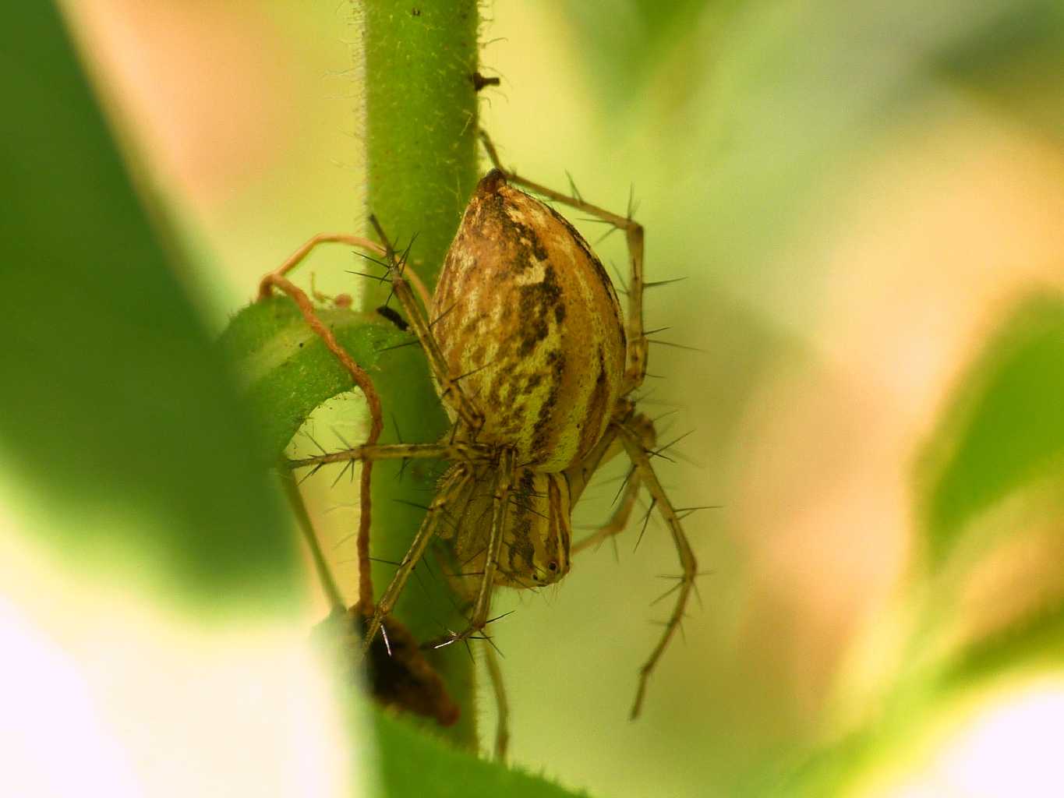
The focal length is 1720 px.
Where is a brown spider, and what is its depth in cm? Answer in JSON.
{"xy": [517, 396], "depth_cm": 3.7}
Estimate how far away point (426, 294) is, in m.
0.037
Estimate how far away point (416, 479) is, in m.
0.038
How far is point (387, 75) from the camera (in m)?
0.034
